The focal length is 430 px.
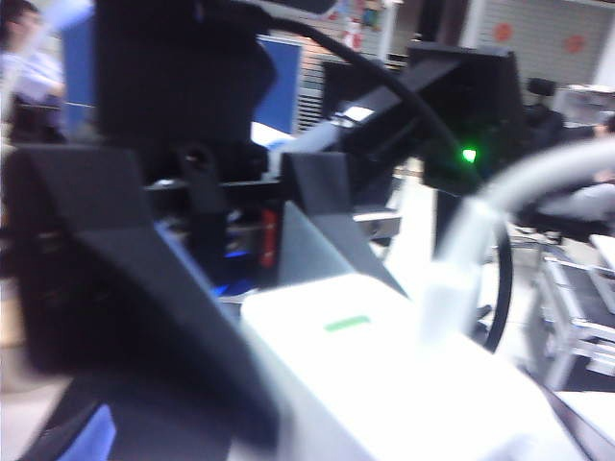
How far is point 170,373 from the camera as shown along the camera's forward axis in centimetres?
8.1

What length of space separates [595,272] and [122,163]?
203.0cm

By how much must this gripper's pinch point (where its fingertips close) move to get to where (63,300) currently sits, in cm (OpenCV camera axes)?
(-4.9, -2.2, 0.7)

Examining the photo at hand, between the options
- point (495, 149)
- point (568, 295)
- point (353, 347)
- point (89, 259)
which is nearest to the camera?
point (353, 347)

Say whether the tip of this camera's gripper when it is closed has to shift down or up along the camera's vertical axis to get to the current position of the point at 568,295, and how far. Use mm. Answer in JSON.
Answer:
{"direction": "down", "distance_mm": 186}

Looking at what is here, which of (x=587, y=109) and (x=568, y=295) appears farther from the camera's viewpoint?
(x=587, y=109)

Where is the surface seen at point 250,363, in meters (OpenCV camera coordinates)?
(-0.010, 0.021, 0.069)

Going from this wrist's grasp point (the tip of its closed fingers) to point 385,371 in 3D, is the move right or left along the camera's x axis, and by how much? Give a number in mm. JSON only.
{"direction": "right", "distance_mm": 19}

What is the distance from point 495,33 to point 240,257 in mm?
4369

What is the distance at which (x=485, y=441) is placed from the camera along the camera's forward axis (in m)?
0.05

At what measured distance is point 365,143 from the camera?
299mm

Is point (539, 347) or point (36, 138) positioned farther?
point (36, 138)

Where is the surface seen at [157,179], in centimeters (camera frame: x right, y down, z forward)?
(-5.2, -1.7, 14.3)

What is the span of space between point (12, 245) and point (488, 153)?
0.33 meters

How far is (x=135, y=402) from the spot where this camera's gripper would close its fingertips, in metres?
0.03

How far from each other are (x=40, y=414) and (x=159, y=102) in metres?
0.50

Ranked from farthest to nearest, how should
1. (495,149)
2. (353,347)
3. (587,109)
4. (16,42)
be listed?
(587,109) > (16,42) > (495,149) > (353,347)

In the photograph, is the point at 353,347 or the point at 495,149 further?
the point at 495,149

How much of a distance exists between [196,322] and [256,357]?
13mm

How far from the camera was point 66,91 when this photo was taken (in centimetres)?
229.7

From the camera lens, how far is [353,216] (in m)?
0.13

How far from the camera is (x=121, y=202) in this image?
10.0 centimetres

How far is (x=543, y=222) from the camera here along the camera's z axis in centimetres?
251.6

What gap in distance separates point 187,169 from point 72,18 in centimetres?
47.4

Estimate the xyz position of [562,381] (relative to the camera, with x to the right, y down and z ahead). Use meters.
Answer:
(0.813, 0.495, 1.444)

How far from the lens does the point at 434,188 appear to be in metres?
0.40

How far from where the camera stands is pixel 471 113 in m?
0.35
